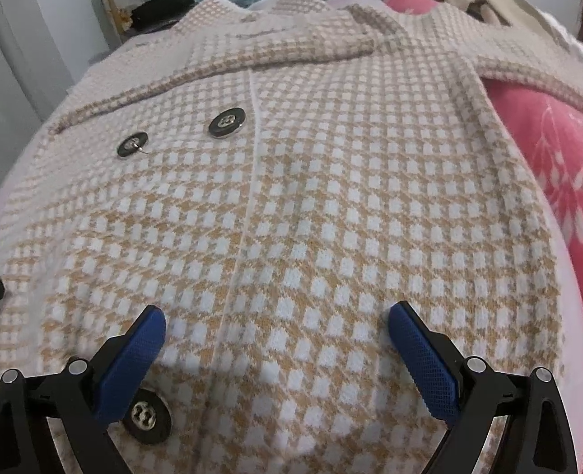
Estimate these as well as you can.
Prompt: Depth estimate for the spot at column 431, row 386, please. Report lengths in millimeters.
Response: 68 mm

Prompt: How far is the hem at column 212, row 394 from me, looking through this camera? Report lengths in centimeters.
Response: 9.0 cm

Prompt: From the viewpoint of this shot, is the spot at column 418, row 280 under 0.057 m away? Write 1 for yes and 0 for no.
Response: 0

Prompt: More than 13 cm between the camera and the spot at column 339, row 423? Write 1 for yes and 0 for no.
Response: 0

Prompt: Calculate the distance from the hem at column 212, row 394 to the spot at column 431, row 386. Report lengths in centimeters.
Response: 7.7 cm

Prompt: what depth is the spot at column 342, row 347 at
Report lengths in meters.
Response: 0.096 m

